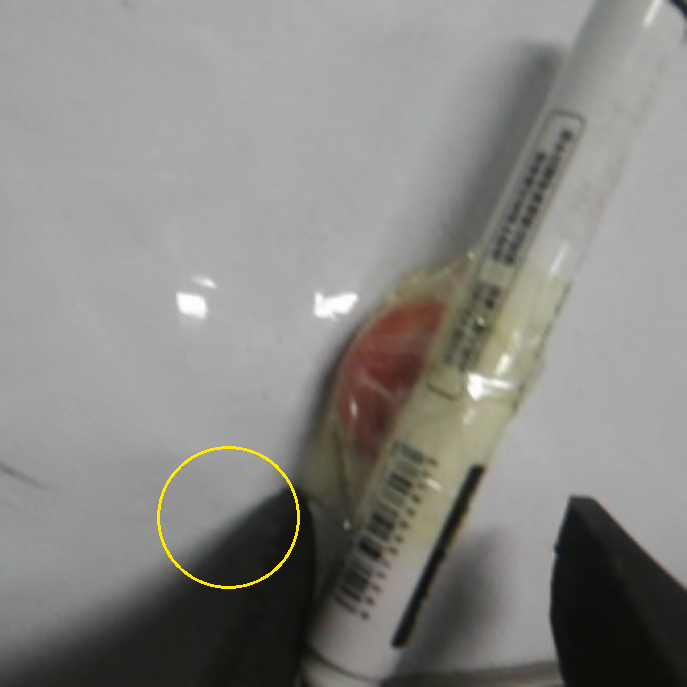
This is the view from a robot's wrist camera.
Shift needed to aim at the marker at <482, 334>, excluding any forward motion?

Right by 0.3 inches and up by 1.4 inches.

